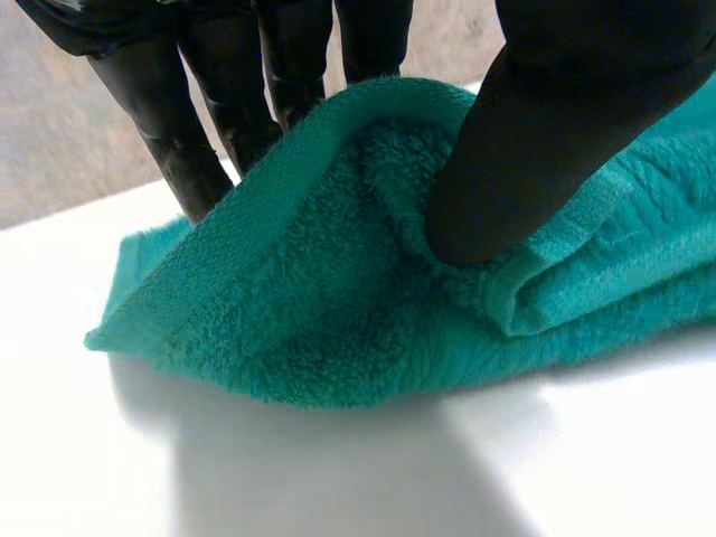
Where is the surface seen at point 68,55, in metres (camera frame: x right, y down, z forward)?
(-0.322, -0.240, 0.482)

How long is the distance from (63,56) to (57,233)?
0.651 feet

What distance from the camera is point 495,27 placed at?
627 millimetres

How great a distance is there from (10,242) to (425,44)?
21.96 inches

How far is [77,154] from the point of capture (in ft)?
1.71

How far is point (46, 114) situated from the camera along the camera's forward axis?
19.49 inches

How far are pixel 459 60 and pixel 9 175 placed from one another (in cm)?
59.5

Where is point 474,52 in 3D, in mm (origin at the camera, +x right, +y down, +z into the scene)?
(167, -319, 631)

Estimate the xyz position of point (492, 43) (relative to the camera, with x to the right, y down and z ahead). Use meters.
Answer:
(0.194, -0.334, 0.634)

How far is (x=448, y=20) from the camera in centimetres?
60.1

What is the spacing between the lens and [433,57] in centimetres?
61.4

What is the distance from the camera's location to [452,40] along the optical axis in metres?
0.61

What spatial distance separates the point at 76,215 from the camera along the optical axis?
1.635 ft

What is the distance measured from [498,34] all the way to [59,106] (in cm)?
58.1

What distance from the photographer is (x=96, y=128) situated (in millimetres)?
516

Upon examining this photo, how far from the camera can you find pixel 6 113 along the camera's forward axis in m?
0.48

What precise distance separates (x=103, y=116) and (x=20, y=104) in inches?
3.17
